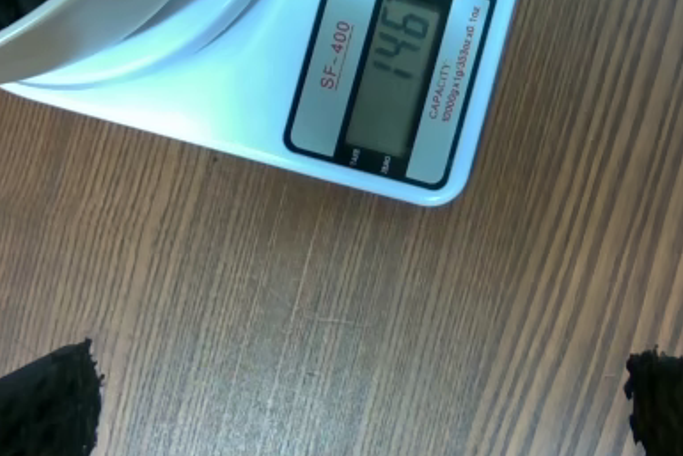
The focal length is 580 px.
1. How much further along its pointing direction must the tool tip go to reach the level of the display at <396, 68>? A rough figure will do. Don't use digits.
Eleven centimetres.
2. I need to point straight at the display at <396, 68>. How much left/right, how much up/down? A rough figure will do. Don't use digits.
Right one centimetre, up two centimetres.
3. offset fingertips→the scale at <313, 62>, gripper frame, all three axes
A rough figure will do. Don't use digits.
Left two centimetres, up two centimetres, forward eleven centimetres.
